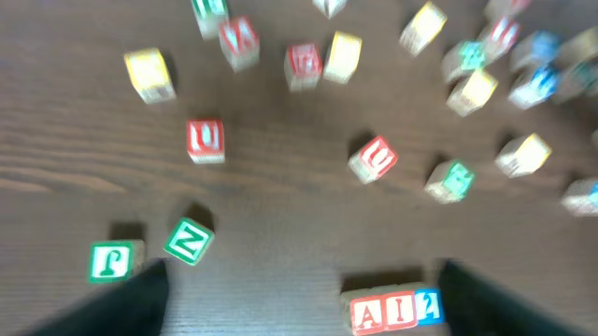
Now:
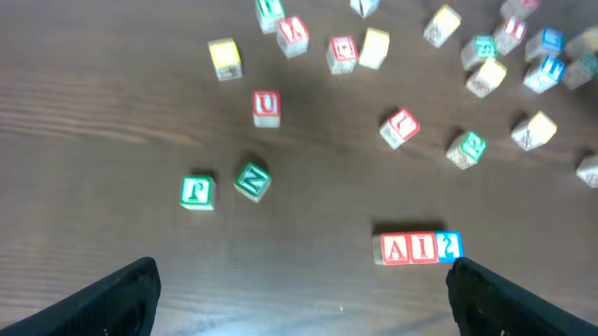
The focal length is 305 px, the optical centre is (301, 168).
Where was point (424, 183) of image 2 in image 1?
[401, 223]
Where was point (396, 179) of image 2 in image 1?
[369, 221]
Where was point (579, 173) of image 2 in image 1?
[565, 200]
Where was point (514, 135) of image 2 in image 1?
[500, 159]
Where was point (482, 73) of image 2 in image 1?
[468, 88]
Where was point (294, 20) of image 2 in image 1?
[242, 23]
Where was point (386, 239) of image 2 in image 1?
[356, 305]
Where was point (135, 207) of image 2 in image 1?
[30, 282]
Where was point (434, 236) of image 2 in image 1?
[412, 295]
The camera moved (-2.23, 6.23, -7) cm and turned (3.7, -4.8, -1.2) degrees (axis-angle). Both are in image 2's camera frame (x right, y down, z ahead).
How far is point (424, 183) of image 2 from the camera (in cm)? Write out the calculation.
Match in image 1: (401, 223)
Lens distortion: small
Corrected for the turn = (401, 223) rotated by (-3.7, 4.8, 1.2) degrees = (430, 248)
Disparity in y = 248 − 183 = 65 px
Pixels from centre = 248 − 168 = 80 px
Depth = (focal length × move down − pixels from centre × move ahead) ÷ disparity = (305 × 6.23 − 80 × (-7)) ÷ 65 = (1900.15 − (-560)) ÷ 65 = 2460.15 ÷ 65 = 37.8 cm
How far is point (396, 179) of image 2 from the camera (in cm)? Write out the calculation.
Match in image 1: (369, 221)
Lens distortion: small
Corrected for the turn = (369, 221) rotated by (-3.7, 4.8, 1.2) degrees = (396, 245)
Disparity in y = 245 − 179 = 66 px
Pixels from centre = 245 − 168 = 77 px
Depth = (focal length × move down − pixels from centre × move ahead) ÷ disparity = (305 × 6.23 − 77 × (-7)) ÷ 66 = (1900.15 − (-539)) ÷ 66 = 2439.15 ÷ 66 = 37.0 cm
